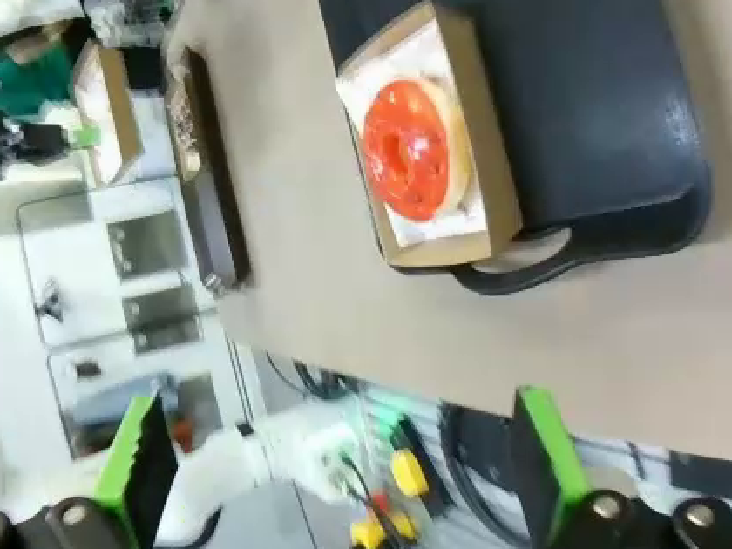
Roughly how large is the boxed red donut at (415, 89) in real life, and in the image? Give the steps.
Physical size ≈ 15.0 cm
Opposite edges: (395, 21), (461, 263)
Size in the image = √((461 - 395)² + (263 - 21)²) = 251 px
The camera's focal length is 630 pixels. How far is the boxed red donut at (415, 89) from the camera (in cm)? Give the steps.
Distance = focal length × physical size / size in the image = 630 × 15.0 / 251 = 37.6 cm
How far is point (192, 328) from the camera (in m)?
4.566
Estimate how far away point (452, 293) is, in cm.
44.5
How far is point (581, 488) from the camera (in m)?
0.095
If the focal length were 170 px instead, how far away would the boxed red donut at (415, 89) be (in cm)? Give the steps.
Distance = focal length × physical size / size in the image = 170 × 15.0 / 251 = 10.2 cm
